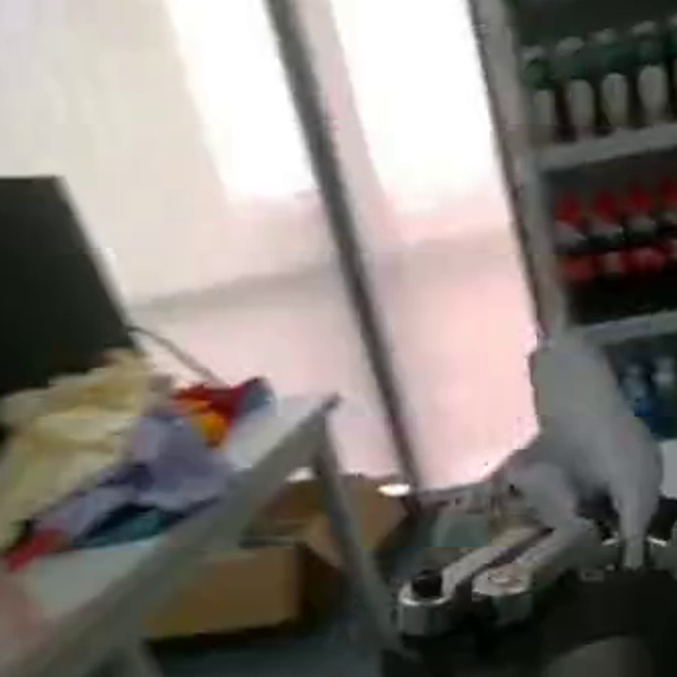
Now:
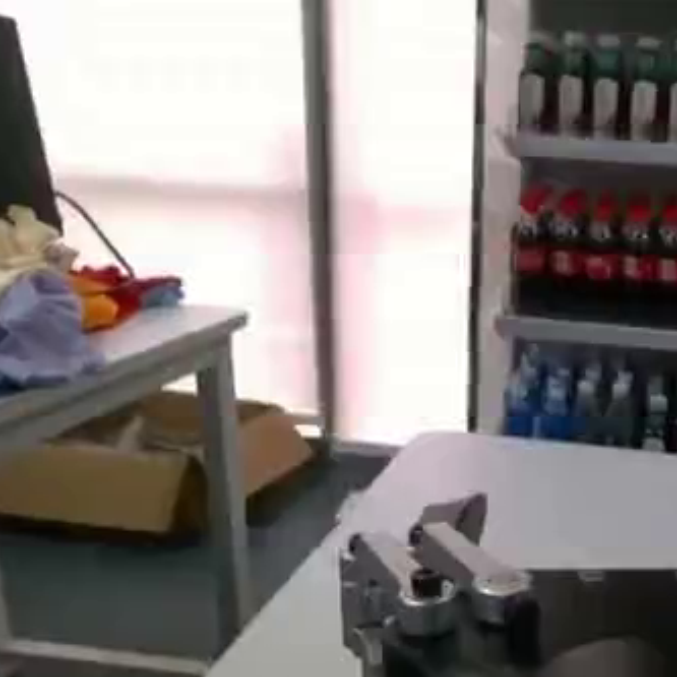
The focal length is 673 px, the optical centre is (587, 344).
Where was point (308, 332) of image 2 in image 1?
[371, 395]
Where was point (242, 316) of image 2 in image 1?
[335, 396]
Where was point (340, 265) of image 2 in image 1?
[386, 323]
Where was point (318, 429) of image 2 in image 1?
[403, 487]
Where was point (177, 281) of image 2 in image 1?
[259, 380]
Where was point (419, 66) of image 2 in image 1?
[413, 111]
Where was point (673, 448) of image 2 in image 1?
out of view
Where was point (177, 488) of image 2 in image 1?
[297, 578]
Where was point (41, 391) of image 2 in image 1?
[201, 514]
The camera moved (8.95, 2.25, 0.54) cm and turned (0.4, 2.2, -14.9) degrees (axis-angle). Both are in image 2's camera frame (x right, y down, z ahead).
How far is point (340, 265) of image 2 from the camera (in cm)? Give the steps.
Same point in image 1: (386, 323)
Lens distortion: small
With the camera's turn undone = (386, 323) rotated by (-0.4, -2.2, 14.9) degrees = (370, 272)
Shift in x = 370 − 340 = 30 px
Pixels from centre = 370 − 587 = -217 px
Depth = (focal length × move right − pixels from centre × move ahead) ÷ shift = (673 × 8.95 − (-217) × 0.54) ÷ 30 = (6023.35 − (-117.18)) ÷ 30 = 6140.53 ÷ 30 = 204.7 cm
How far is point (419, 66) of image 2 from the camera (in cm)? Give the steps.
Same point in image 1: (413, 111)
Lens distortion: small
With the camera's turn undone = (413, 111) rotated by (-0.4, -2.2, 14.9) degrees = (452, 74)
Shift in x = 452 − 419 = 33 px
Pixels from centre = 452 − 587 = -135 px
Depth = (focal length × move right − pixels from centre × move ahead) ÷ shift = (673 × 8.95 − (-135) × 0.54) ÷ 33 = (6023.35 − (-72.9)) ÷ 33 = 6096.25 ÷ 33 = 184.7 cm
